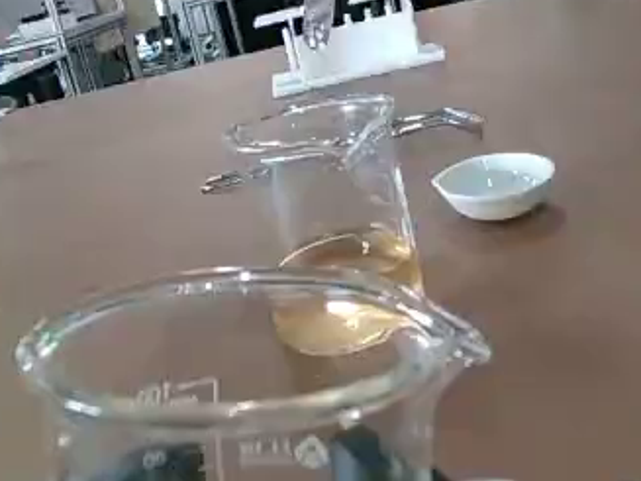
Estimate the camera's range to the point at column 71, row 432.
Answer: Somewhere near 11.7 centimeters.
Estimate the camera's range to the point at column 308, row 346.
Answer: Somewhere near 17.1 centimeters.
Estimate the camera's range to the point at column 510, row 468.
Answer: Somewhere near 25.3 centimeters.
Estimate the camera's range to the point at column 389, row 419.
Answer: Somewhere near 11.8 centimeters.
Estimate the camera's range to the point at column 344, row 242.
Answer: Somewhere near 32.1 centimeters.
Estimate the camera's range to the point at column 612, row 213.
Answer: Somewhere near 41.0 centimeters.
